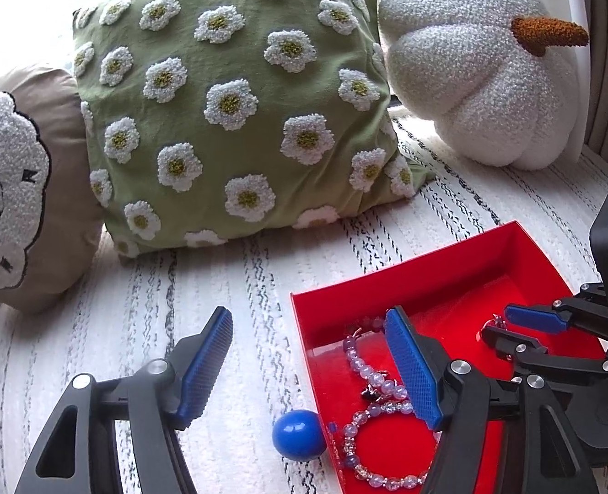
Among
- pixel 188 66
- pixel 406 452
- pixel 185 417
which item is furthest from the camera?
pixel 188 66

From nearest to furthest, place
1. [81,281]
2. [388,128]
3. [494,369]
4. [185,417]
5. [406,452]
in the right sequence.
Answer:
[185,417] → [406,452] → [494,369] → [388,128] → [81,281]

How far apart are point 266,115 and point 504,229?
22.6cm

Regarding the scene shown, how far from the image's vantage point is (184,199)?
24.8cm

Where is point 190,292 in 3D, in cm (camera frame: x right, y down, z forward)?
(-11.6, 4.7, 26.8)

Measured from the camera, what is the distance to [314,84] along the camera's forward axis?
0.726 ft

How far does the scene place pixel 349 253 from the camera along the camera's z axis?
27.0 centimetres

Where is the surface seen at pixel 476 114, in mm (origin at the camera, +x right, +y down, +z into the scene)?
(199, -152, 255)

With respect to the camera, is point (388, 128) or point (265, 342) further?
point (388, 128)

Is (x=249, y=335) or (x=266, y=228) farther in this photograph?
(x=266, y=228)

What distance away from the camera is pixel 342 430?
0.533 feet

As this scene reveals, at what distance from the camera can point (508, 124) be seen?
0.788 ft

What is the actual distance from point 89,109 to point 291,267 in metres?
0.280

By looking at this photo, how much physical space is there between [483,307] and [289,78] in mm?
262

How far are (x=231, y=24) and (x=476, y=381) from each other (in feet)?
0.968

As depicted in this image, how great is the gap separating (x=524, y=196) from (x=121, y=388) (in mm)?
418

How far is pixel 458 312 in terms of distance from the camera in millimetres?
207

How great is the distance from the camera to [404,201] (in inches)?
11.92

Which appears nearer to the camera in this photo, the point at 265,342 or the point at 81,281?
the point at 265,342

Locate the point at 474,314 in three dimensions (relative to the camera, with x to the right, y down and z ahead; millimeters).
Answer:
(144, 58, 202)

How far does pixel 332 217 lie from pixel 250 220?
0.081 m

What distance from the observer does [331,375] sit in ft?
0.641

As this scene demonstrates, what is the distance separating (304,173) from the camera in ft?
0.817
